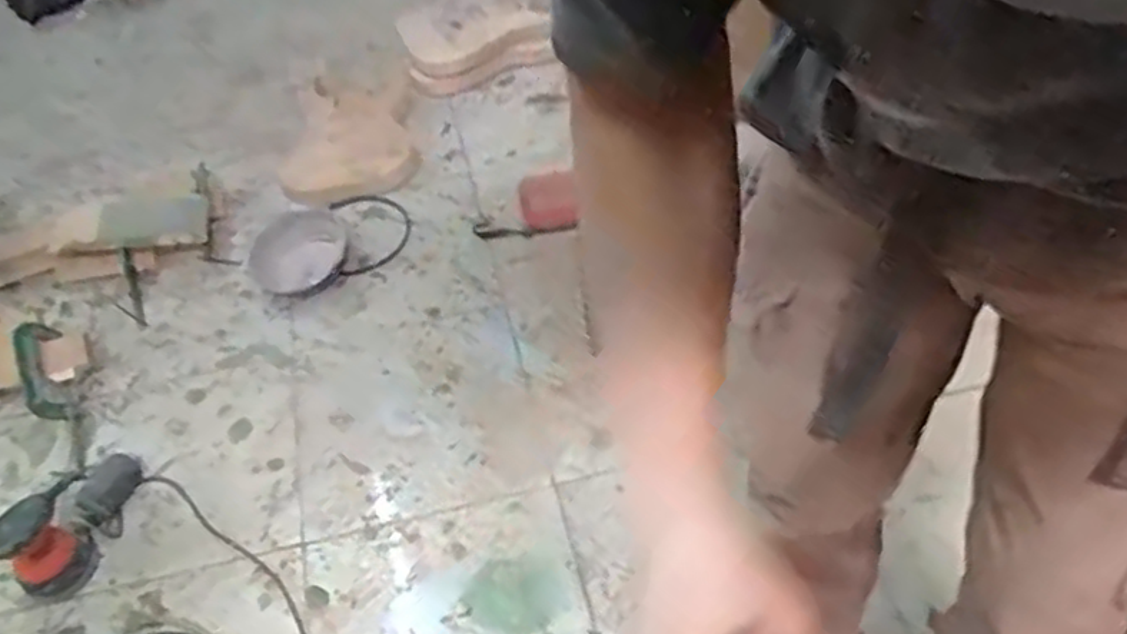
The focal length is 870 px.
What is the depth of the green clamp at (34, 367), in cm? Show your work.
Edge pixels: (34, 322), (50, 420)
Real span ≈ 16.9 cm
Span in the image = √((50 - 34)² + (420 - 322)²) = 99 px
Distance = focal length × real span / span in the image = 870 × 16.9 / 99 = 148.5 cm
